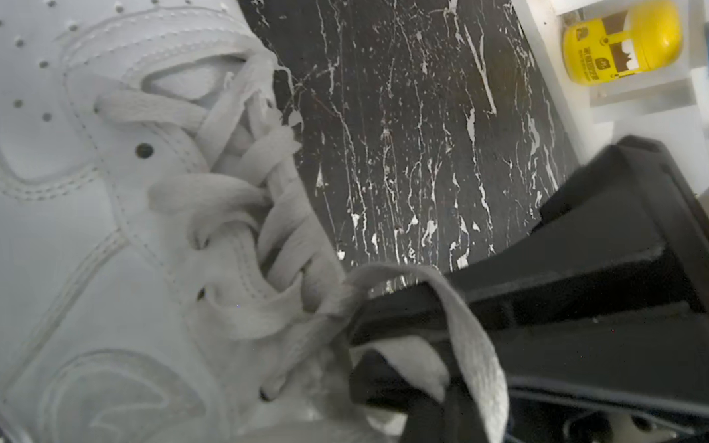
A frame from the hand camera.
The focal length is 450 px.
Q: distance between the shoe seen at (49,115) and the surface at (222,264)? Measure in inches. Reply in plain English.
Straight-line distance, the shoe seen at (49,115) to the surface at (222,264): 2.1 inches.
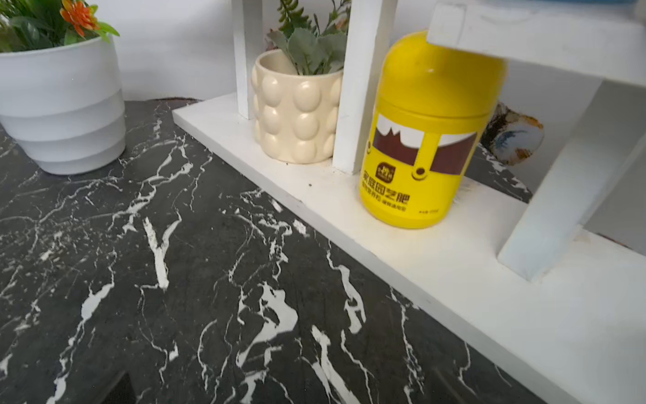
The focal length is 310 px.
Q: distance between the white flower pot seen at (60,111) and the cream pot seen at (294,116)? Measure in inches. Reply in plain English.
Straight-line distance, the white flower pot seen at (60,111) to the cream pot seen at (294,116): 8.3 inches.
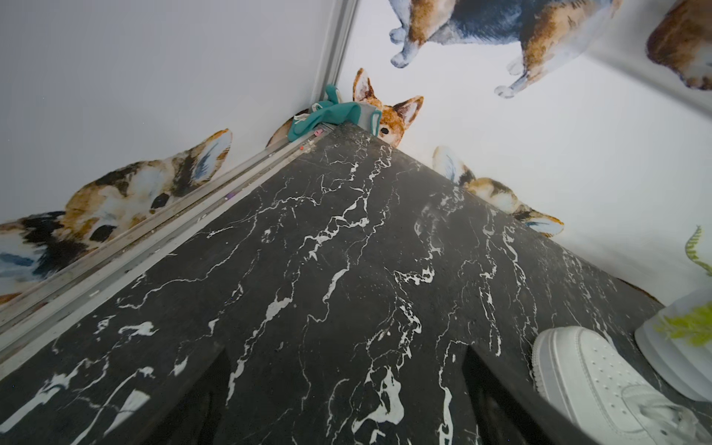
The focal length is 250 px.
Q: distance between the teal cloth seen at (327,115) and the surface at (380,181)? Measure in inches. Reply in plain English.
Straight-line distance, the teal cloth seen at (327,115) to the surface at (380,181): 6.8 inches.
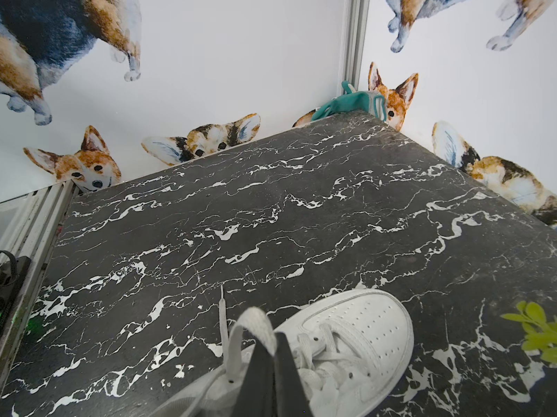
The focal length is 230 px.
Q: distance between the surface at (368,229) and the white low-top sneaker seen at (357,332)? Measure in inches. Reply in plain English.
Straight-line distance, the surface at (368,229) to the white low-top sneaker seen at (357,332): 7.1 inches.
